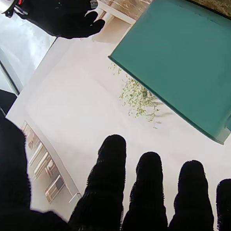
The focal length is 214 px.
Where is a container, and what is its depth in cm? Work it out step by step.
Position in the image: (192, 65)
Edges: (164, 102), (228, 17)
Size in the image = √((228 − 164)² + (102 − 17)²) = 106 px
Actual size ≈ 14.8 cm
Distance from the camera = focal length × actual size / size in the image = 214 × 14.8 / 106 = 29.9 cm
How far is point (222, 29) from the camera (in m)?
0.294
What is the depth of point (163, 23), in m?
0.338
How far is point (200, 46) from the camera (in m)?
0.304
